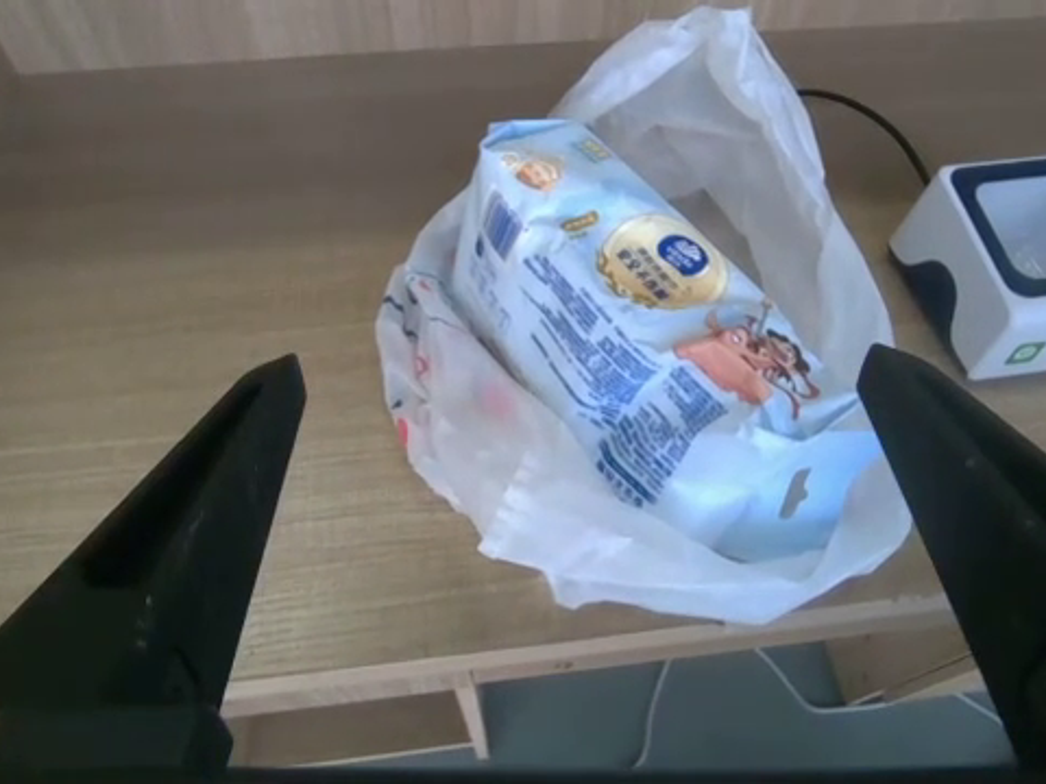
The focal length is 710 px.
the bag at (x=689, y=105) vs the package at (x=630, y=423) closest: The package
